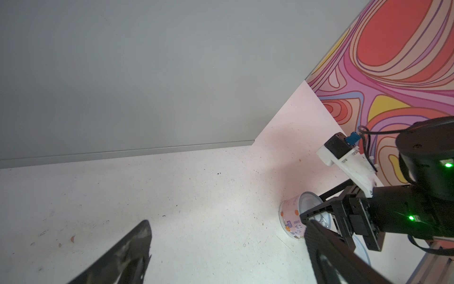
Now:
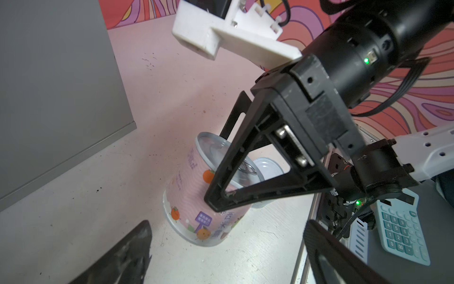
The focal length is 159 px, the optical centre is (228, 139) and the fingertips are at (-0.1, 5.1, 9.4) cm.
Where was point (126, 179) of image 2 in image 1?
[235, 177]
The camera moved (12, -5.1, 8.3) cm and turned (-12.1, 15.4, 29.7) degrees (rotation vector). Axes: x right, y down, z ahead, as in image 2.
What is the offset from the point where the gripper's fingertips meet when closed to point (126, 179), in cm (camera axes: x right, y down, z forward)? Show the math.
In image 1: (235, 177)
Lens distortion: small
With the camera's turn undone = (235, 177) rotated by (12.1, -15.4, -29.7) degrees = (203, 147)
Disparity in x = 203 - 126 = 77 px
Pixels from centre = 203 - 228 = -25 px
Depth = (focal length * move right - pixels from centre * move ahead) / disparity = (159 * 12 - (-25) * 8.3) / 77 = (1908 - (-207.5)) / 77 = 2115.5 / 77 = 27.5 cm
Right of the camera: about -17.7 cm
Down from the camera: about 6.5 cm
Offset = (right, down, depth) - fingertips = (-17.7, 6.5, 27.5) - (-0.1, 5.1, 9.4) = (-17.6, 1.4, 18.1) cm
Would the fingertips close on that exact spot? no
